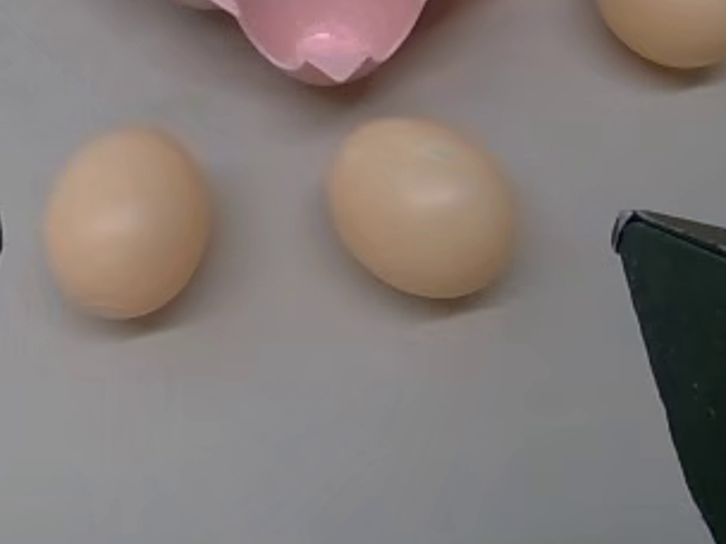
* **the eggs at pixel (127, 220) depth (from camera):** 20.0 centimetres
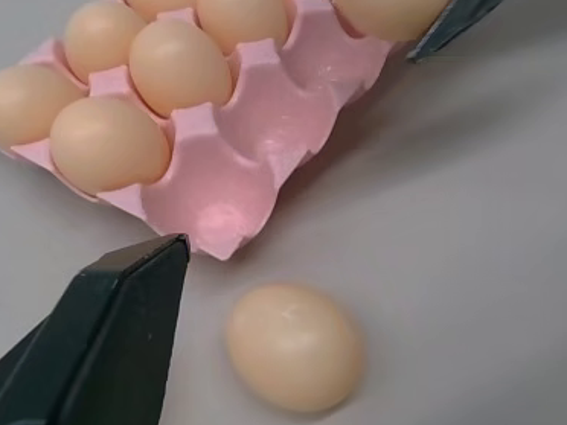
* **pixel (108, 377) depth (from camera):** 7.1 centimetres
